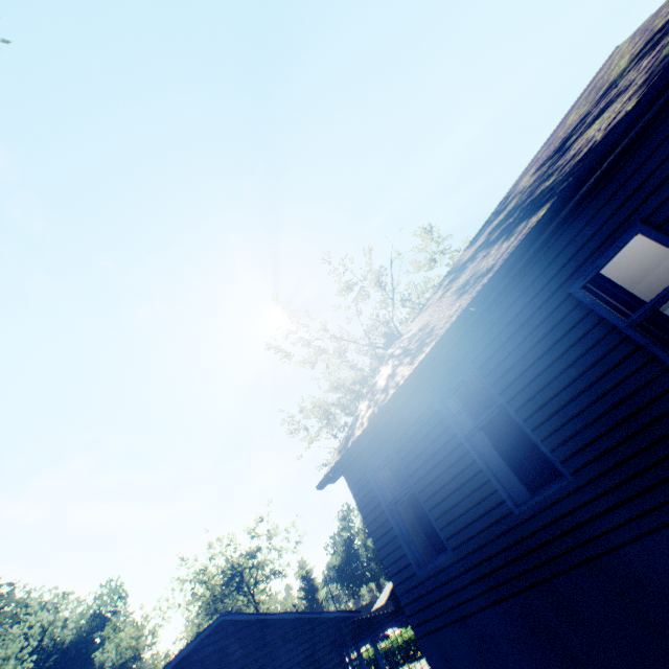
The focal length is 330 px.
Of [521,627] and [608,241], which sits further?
[521,627]

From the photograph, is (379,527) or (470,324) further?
(379,527)

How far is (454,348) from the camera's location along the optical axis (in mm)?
5867

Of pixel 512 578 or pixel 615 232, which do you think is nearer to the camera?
pixel 615 232

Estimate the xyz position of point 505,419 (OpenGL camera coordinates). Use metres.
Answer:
(2.81, -1.40, -5.50)

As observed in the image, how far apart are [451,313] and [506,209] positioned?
13.1 ft

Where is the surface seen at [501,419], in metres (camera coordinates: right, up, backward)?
(2.80, -1.43, -5.62)

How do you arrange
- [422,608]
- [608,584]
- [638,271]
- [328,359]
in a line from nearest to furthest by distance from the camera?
[608,584], [422,608], [638,271], [328,359]

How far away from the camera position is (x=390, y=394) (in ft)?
22.3

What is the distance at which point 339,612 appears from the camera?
15922 millimetres

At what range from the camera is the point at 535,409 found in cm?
479

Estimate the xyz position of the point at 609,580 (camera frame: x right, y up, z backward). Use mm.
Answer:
(3313, -2961, -4023)

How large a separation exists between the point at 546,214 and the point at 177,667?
1859cm

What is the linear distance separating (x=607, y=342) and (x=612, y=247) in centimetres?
118

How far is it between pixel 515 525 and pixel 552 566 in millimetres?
582

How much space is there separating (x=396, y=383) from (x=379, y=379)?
3.40 metres

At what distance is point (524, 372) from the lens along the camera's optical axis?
4.94m

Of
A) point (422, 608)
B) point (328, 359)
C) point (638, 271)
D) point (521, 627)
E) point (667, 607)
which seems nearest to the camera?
point (667, 607)

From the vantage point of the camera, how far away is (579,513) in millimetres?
4301

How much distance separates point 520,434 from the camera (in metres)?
5.35

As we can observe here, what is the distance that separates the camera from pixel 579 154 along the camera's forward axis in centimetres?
484

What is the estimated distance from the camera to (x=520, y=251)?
15.4ft

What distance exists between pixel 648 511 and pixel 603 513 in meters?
0.45
